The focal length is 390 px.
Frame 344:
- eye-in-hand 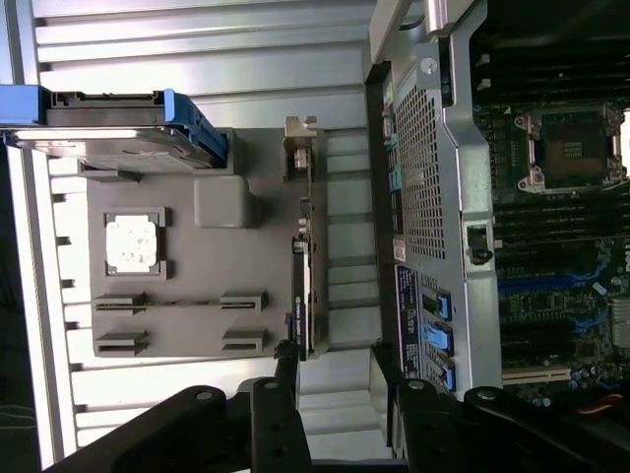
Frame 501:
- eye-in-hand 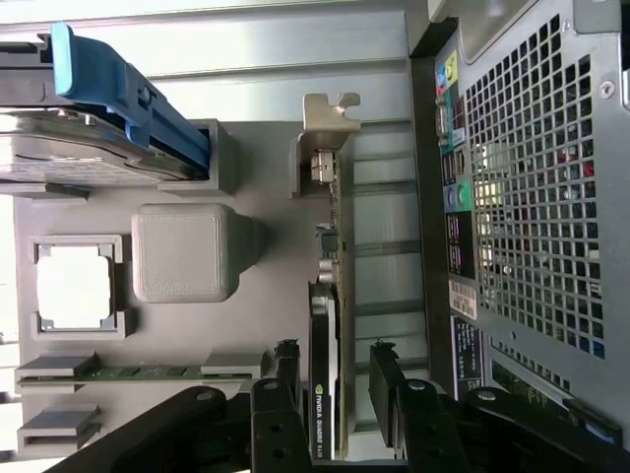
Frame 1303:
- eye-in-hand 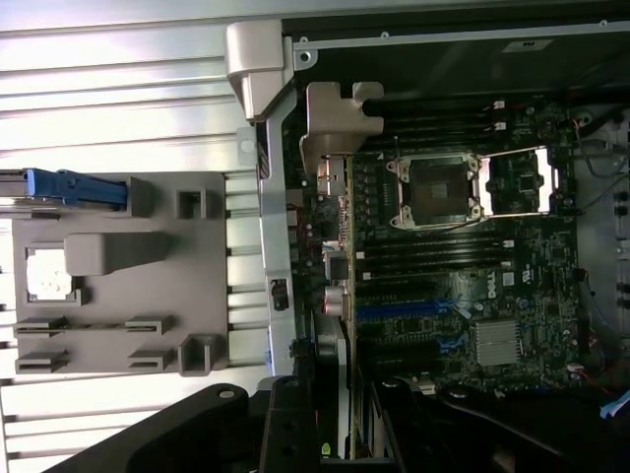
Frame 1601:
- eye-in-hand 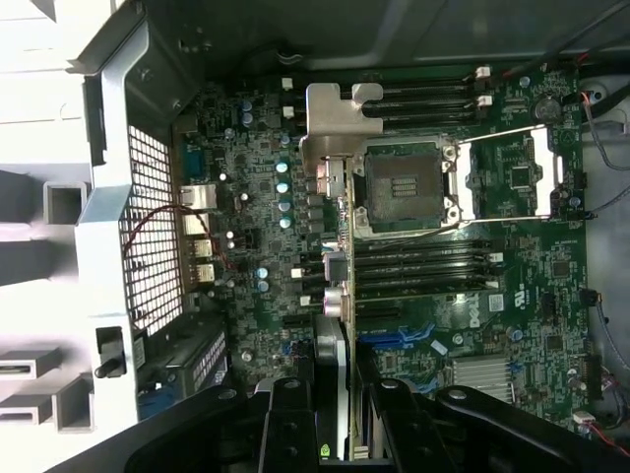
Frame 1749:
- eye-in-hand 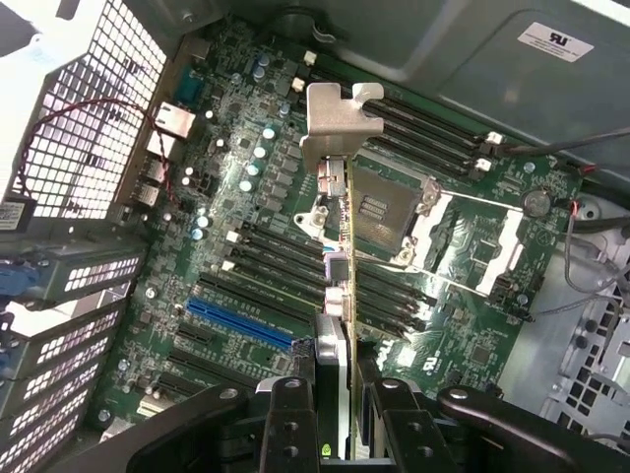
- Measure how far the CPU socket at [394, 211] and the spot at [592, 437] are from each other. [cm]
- A straight line from the CPU socket at [394, 211] to the spot at [592, 437] would be 21.8 cm long.
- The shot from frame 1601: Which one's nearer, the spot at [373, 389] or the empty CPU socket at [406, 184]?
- From the camera's viewpoint, the closer of the spot at [373, 389] and the empty CPU socket at [406, 184] is the spot at [373, 389].
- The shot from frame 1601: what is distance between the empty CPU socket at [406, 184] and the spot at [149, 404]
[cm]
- From the empty CPU socket at [406, 184] to the spot at [149, 404] it is 22.1 cm.
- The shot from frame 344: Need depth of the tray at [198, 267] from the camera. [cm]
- The distance from the camera to the tray at [198, 267] comes out to 35.5 cm.
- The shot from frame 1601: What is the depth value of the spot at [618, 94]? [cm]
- The spot at [618, 94] is at a depth of 31.1 cm.
